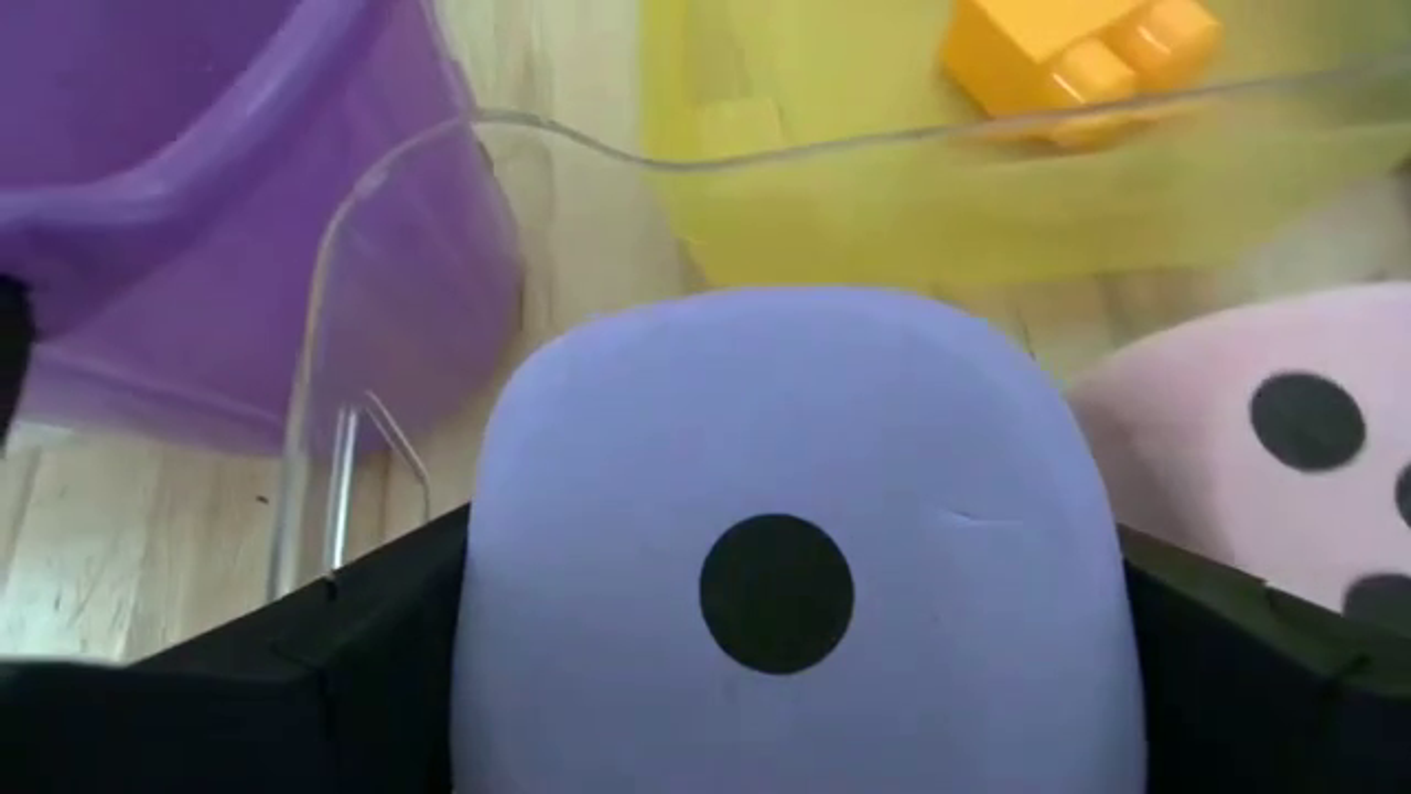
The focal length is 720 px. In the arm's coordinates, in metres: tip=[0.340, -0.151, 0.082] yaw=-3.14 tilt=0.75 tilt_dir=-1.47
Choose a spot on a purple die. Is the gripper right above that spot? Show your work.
Purple die: pixel (788, 585)
Spot straight below the gripper: (775, 522)
Gap right in the picture ≈ 0.001 m
Gap up in the picture ≈ -0.014 m
Picture right, in the arm's axes = (cos(yaw), sin(yaw)) = (cos(-3.14), sin(-3.14)) = (-1.000, -0.002)
Picture up, in the arm's axes = (-sin(yaw), cos(yaw)) = (0.002, -1.000)
Move = gap right × picture right + gap up × picture up = 0.001 × (-1.000, -0.002) + (-0.014) × (0.002, -1.000) = (-0.001, 0.014) m
New position = tip + move = (0.340, -0.151) + (-0.001, 0.014) = (0.339, -0.137) m
Distance to move = √((-0.001)² + 0.014²) = 0.014 m
Lined up (within 0.02 m)? 0.014 < 0.02, so yes
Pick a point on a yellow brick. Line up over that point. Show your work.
Yellow brick: pixel (1083, 45)
Spot straight below the gripper: (775, 522)
Gap right in the picture ≈ 0.094 m
Gap up in the picture ≈ 0.152 m
Picture right, in the arm's axes = (cos(yaw), sin(yaw)) = (cos(-3.14), sin(-3.14)) = (-1.000, -0.002)
Picture up, in the arm's axes = (-sin(yaw), cos(yaw)) = (0.002, -1.000)
Move = gap right × picture right + gap up × picture up = 0.094 × (-1.000, -0.002) + 0.152 × (0.002, -1.000) = (-0.094, -0.152) m
New position = tip + move = (0.340, -0.151) + (-0.094, -0.152) = (0.246, -0.303) m
Distance to move = √((-0.094)² + (-0.152)²) = 0.179 m
Already lined up (within 0.02 m)? 0.179 ≥ 0.02, so no
